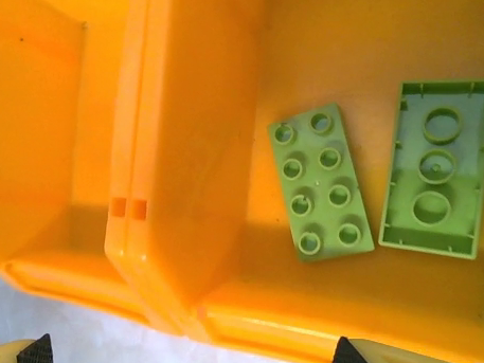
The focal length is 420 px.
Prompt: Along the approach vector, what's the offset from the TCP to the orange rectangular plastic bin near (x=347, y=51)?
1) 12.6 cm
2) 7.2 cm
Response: 1

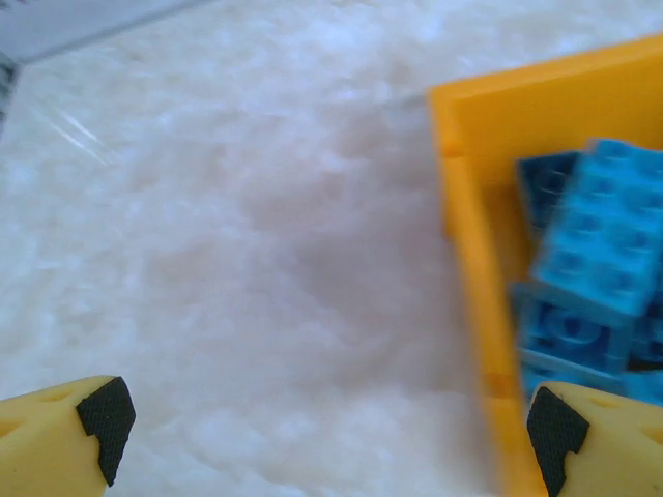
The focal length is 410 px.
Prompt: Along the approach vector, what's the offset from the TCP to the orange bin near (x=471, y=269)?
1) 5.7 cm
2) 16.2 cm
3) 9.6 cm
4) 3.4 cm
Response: 1

